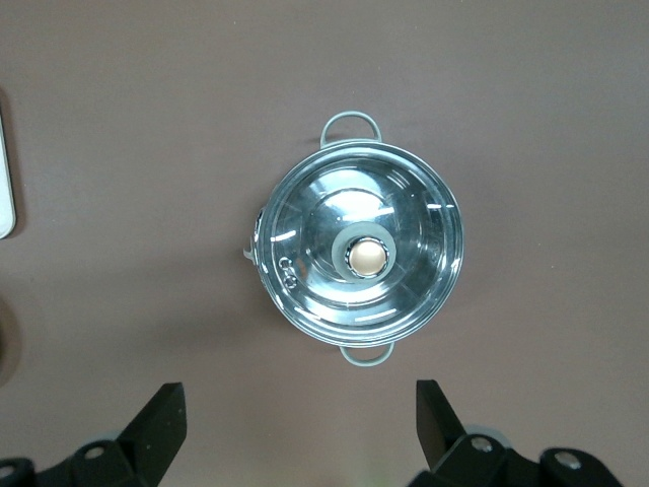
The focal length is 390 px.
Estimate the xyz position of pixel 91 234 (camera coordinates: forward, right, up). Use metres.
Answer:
(0.569, -0.344, 0.015)

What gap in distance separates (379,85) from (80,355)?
1.976 ft

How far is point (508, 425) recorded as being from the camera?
63.4 centimetres

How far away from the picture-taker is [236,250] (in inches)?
22.89

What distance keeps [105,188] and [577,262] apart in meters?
0.71

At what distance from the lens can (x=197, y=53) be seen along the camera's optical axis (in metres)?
0.53

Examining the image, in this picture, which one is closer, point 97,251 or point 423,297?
point 423,297

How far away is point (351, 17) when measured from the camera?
0.53 metres

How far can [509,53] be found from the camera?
547 mm

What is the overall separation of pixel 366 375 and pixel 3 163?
61.2cm

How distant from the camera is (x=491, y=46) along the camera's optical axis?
544 mm

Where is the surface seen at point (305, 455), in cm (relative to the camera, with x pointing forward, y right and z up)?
(63.2, -3.5, -34.0)

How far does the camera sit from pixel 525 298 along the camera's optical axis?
1.983 ft

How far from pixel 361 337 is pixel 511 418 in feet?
1.10

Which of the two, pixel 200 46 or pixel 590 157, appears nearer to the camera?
pixel 200 46

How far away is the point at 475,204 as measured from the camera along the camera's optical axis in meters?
0.58

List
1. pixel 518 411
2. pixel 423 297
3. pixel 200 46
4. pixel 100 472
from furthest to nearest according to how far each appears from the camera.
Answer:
pixel 518 411
pixel 200 46
pixel 423 297
pixel 100 472

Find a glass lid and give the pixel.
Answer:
(363, 255)
